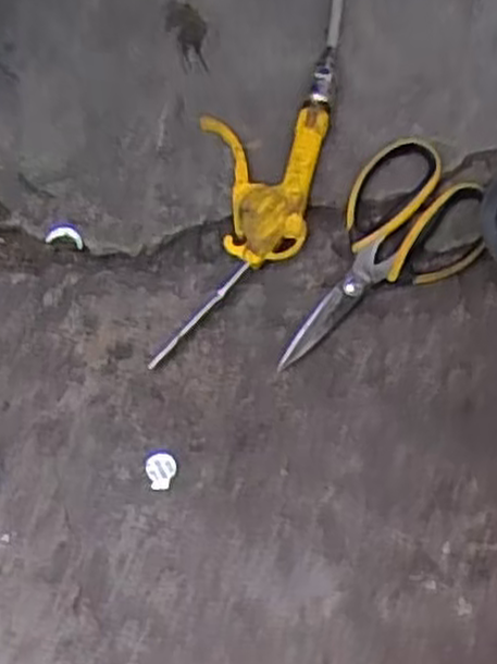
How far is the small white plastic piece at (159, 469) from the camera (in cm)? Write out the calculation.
Edge pixels: (161, 452), (161, 491)
True span ≈ 2.7 cm
Apparent span = 491 - 452 = 39 px
Focal length ≈ 870 px
Depth = focal length * true span / apparent span = 870 * 2.7 / 39 = 60.2 cm
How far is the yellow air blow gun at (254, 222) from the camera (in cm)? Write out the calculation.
Edge pixels: (333, 48), (148, 369)
True span ≈ 27.0 cm
Apparent span = sqrt((333 - 148)^2 + (369 - 48)^2) = 370 px
Depth = focal length * true span / apparent span = 870 * 27.0 / 370 = 63.5 cm
